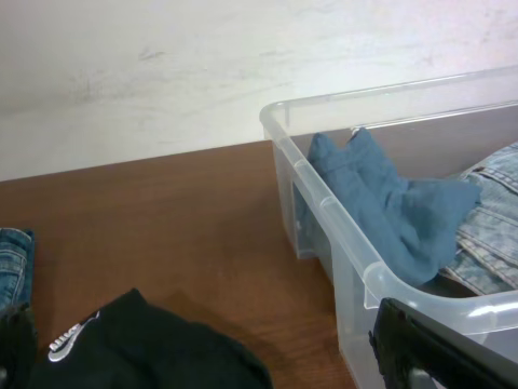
[request] Would advancing the gripper 60cm along its pointing direction carry the fingertips beyond the point level with the container at <442, 120>? Write 1 for yes and 0 for no.
[reply] 1
[request] In the photo, is the black garment at <140, 349> right or left of the container at <442, 120>?
[reply] left
[request] Taking the container at <442, 120> as the reference, is the black garment at <140, 349> farther or closer from the camera's point of view?
[reply] closer
[request] Does the blue cloth at <407, 212> lie to the right of the gripper in the frame? Write 1 for yes and 0 for no.
[reply] 1
[request] In the photo, compared with the container at <442, 120>, is the blue cloth at <407, 212> down or up?
[reply] down
[request] what vertical direction in the picture gets the gripper closer to the black garment at <140, 349>, down or up?
[reply] down
